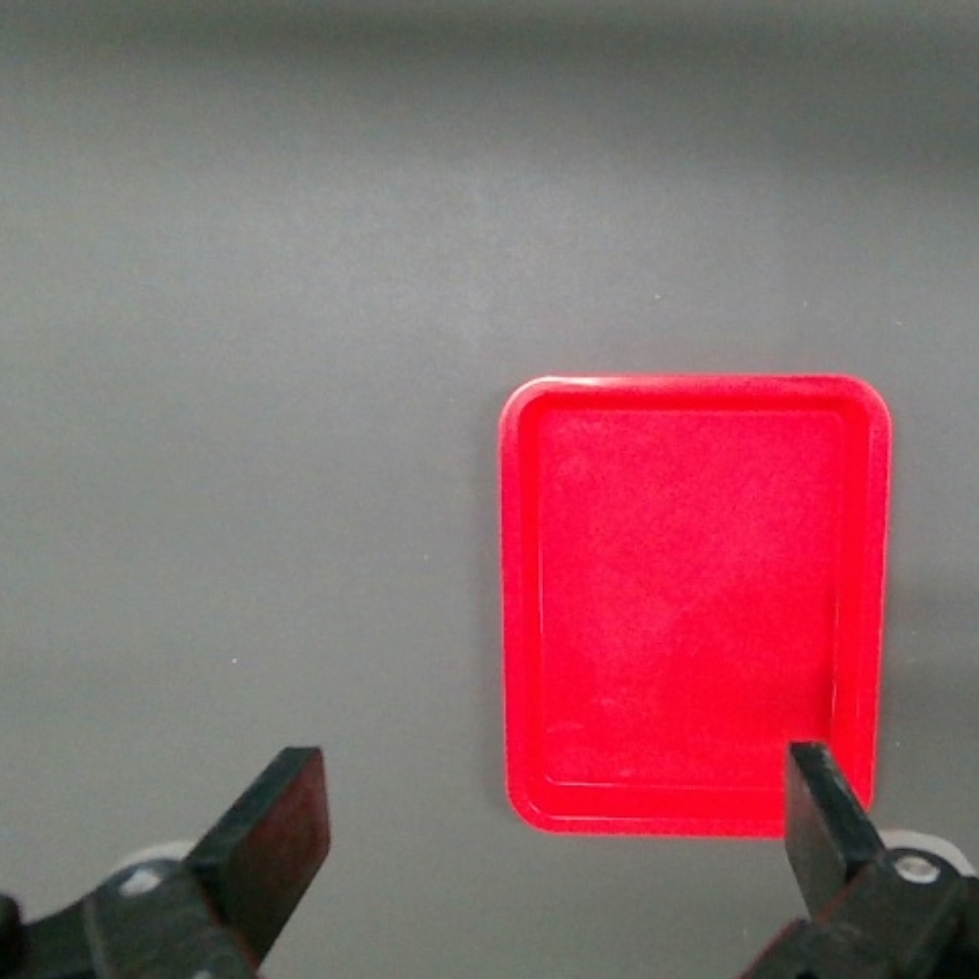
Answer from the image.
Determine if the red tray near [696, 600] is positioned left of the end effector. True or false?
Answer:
false
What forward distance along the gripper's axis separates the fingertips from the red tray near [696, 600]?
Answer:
about 41.1 cm
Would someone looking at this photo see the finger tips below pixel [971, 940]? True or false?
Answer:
false
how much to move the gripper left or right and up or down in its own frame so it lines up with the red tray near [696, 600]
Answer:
right 7.4 cm, down 4.9 cm
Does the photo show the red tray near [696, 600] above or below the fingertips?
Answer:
above
